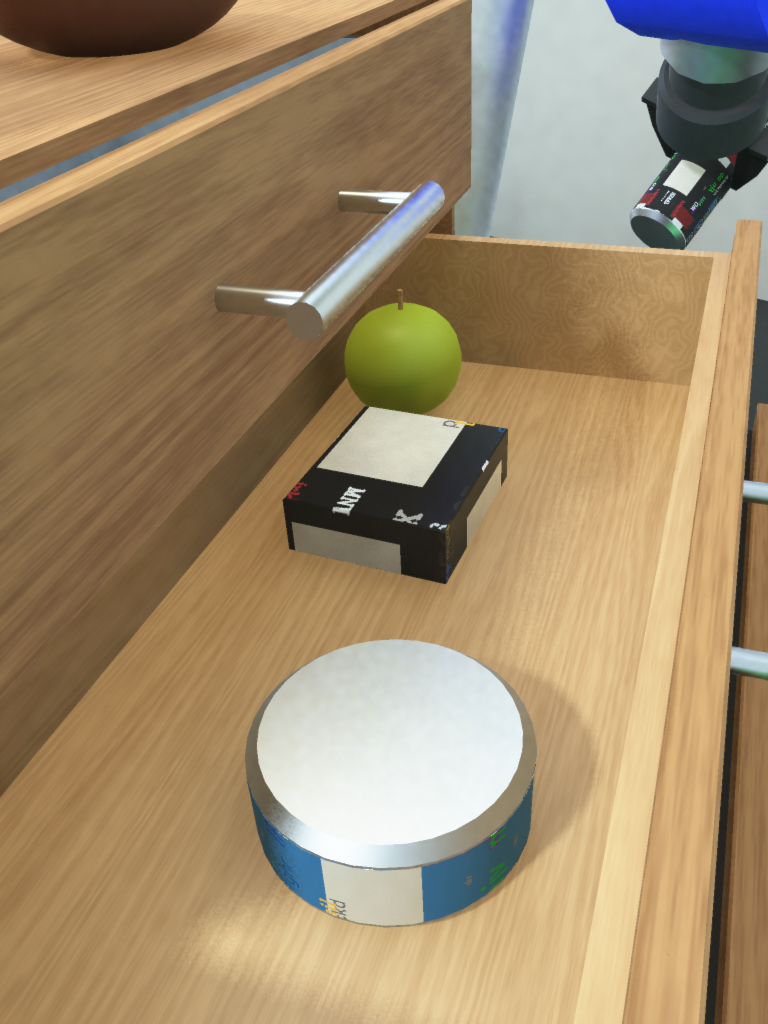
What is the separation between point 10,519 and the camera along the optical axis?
0.19 meters

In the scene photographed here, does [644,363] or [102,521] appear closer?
[102,521]

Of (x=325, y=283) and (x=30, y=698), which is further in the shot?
(x=30, y=698)

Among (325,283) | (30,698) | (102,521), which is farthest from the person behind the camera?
(30,698)

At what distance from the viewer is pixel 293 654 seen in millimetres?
348

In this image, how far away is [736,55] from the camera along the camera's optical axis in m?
0.57

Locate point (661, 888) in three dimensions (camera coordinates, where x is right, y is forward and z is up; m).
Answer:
(0.050, 0.166, -0.067)

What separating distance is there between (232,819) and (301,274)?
0.18 m

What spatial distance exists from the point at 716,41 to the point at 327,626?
43.7cm

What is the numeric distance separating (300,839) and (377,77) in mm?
271

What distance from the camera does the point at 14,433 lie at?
0.19 meters

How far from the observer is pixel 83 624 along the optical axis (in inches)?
12.96

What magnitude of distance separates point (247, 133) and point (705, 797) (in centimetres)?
20.9

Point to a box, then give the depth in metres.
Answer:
(398, 493), 0.385 metres

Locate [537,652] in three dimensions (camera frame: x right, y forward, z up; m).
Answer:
(0.057, 0.343, -0.052)

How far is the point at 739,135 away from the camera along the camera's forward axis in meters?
0.66

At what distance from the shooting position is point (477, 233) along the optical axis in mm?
611

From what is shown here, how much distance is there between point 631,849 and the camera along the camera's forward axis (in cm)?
19.2
